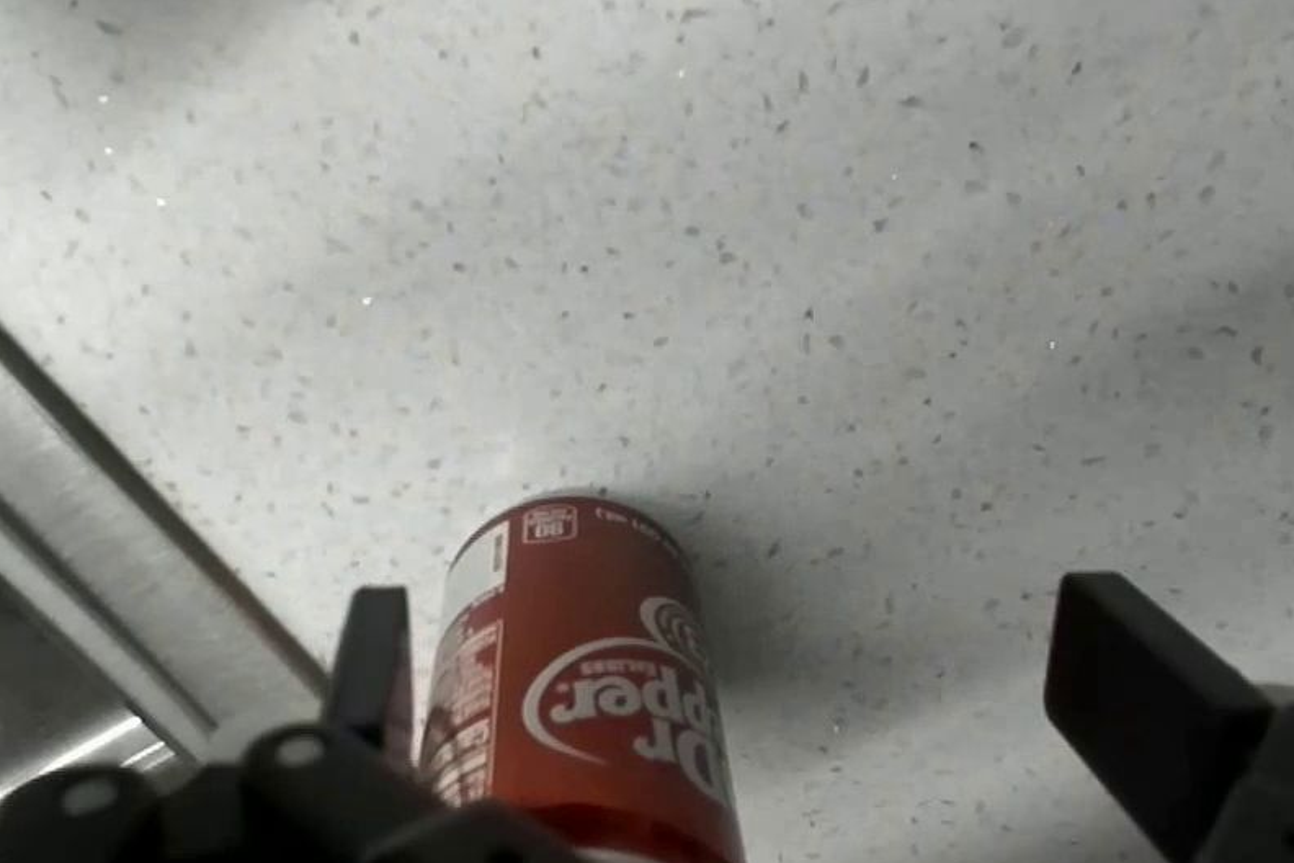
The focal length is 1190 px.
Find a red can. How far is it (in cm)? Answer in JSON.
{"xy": [580, 672], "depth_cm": 20.3}
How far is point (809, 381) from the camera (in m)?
0.245
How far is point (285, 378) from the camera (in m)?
0.249
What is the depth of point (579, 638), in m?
0.212
